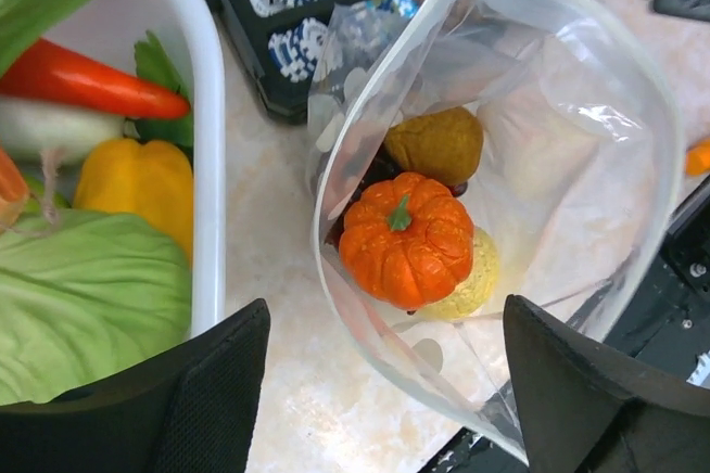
- Sideways distance, fingertips to the orange pumpkin near column 409, row 229? [cm] No need to be exact. Leave out the unit. Count left as positive.
= -1
- Which way should I jog the tool to line it up with the red chili near column 54, row 75, left or right?
= left
- How far does the TCP still need to travel forward to reach the level of the red chili near column 54, row 75? [cm] No need to be exact. Leave out the unit.
= 15
